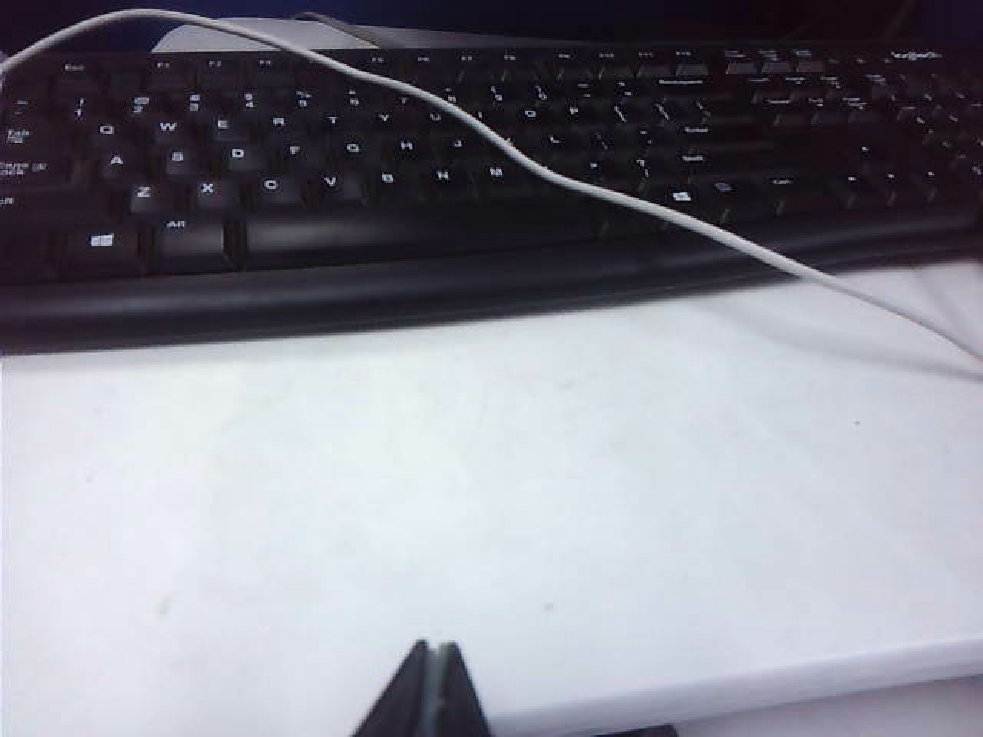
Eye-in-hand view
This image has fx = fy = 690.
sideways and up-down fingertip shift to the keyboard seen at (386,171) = Left 3.3cm, then up 2.3cm.
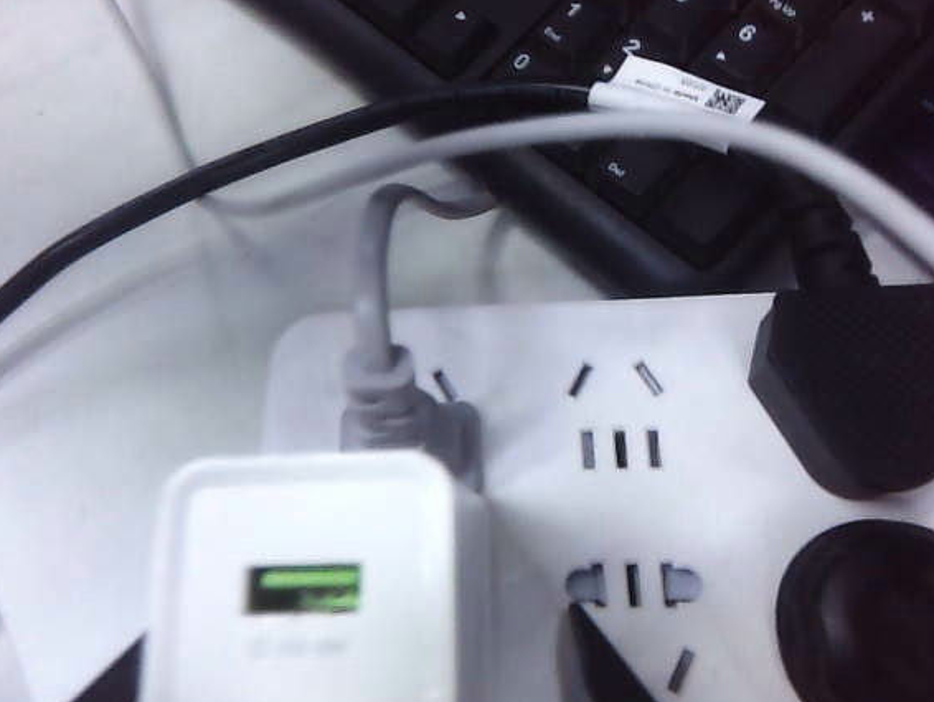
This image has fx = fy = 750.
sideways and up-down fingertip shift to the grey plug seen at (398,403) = Right 0.0cm, then up 0.9cm.
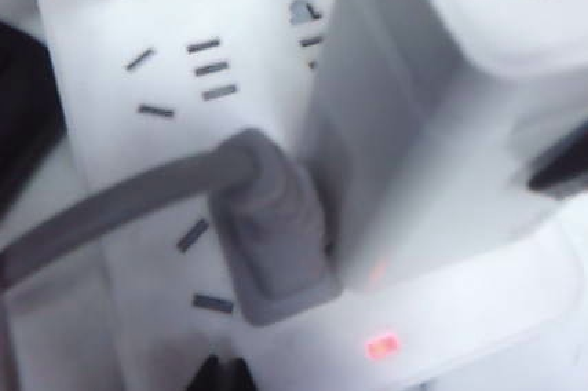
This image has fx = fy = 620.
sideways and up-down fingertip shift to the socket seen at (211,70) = Left 0.8cm, then up 2.0cm.
